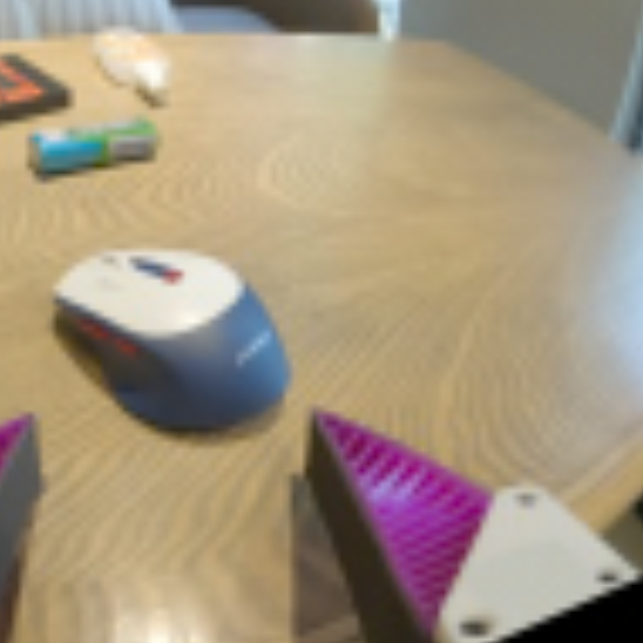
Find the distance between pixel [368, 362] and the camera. 278 millimetres.
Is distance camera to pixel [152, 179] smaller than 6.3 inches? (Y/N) N.
